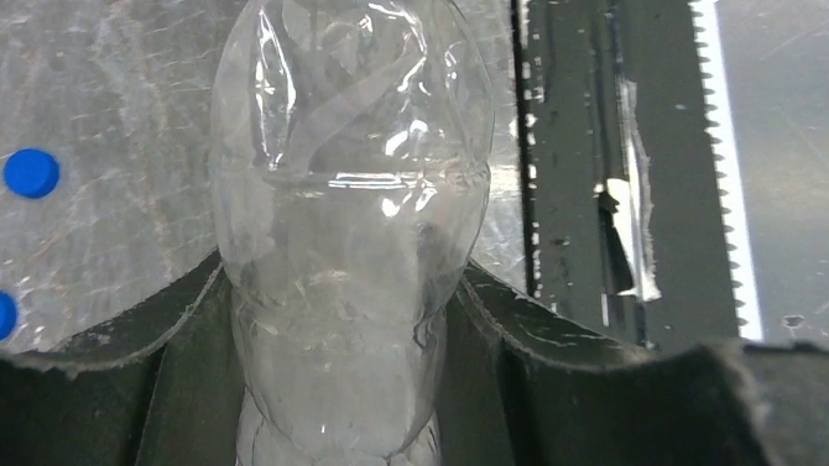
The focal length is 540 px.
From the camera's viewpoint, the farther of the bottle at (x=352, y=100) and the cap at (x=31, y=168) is the cap.
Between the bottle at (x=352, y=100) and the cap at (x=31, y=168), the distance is 30.8 cm.
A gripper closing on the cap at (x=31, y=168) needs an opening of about 3.2 cm.
